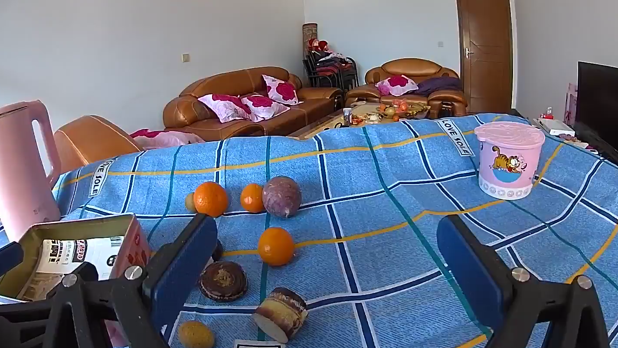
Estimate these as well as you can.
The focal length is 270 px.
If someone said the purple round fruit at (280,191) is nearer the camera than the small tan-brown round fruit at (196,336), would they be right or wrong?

wrong

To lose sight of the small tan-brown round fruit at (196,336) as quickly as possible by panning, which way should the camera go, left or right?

right

